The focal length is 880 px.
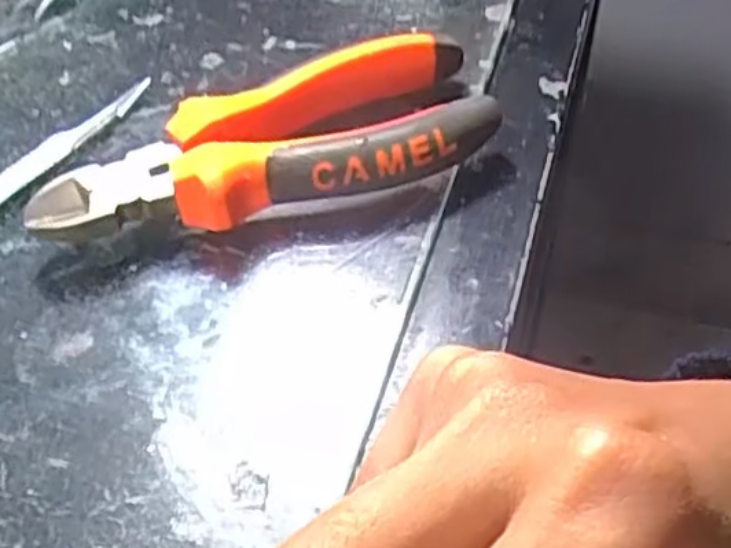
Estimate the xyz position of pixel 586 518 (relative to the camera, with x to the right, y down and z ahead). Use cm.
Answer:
(2.9, 3.2, 11.3)

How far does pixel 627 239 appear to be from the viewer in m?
1.023

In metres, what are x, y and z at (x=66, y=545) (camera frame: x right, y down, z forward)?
(-0.076, 0.069, 0.227)

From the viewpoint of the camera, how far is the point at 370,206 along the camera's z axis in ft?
0.958

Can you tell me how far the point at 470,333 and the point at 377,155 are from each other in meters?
0.064

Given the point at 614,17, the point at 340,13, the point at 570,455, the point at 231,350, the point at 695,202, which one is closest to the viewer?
the point at 570,455

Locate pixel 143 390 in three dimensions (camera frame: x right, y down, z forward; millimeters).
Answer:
(-63, 33, 254)

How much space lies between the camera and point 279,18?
0.358 metres

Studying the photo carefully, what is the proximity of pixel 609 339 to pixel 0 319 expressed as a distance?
3.247ft

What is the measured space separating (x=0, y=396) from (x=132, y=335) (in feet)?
0.129

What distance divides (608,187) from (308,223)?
0.712 meters

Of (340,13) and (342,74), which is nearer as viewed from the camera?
(342,74)

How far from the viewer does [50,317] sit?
10.78 inches

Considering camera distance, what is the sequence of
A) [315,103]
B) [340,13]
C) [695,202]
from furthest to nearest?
[695,202] → [340,13] → [315,103]

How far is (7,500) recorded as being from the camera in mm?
236

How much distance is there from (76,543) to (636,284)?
3.122 feet

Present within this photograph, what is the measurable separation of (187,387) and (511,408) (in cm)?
14.5

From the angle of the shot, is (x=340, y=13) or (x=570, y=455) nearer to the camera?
(x=570, y=455)

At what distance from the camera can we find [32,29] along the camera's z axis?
36.5cm

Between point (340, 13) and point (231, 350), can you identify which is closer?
point (231, 350)

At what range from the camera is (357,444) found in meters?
0.241

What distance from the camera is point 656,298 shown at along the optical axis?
110.1 centimetres

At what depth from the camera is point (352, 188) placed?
283 millimetres
